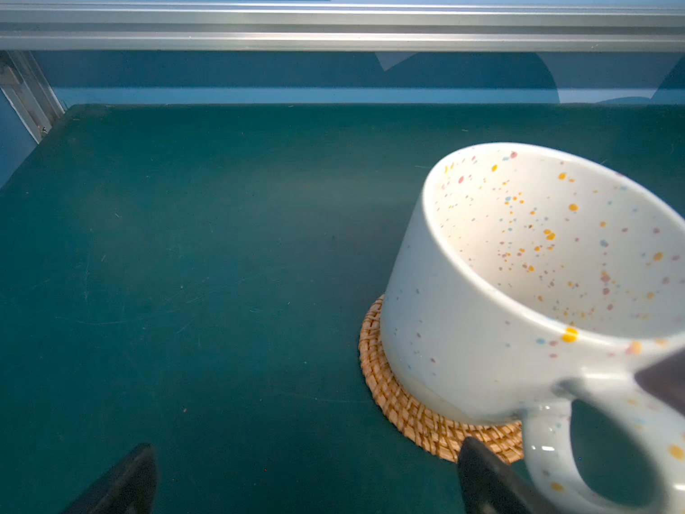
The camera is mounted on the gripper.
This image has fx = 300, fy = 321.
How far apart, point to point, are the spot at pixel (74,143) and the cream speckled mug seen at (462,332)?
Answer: 14.7 inches
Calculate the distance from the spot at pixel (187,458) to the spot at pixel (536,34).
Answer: 16.9 inches
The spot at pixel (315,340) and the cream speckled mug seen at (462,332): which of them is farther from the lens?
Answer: The spot at pixel (315,340)
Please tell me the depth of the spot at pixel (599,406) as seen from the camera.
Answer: 3.5 inches
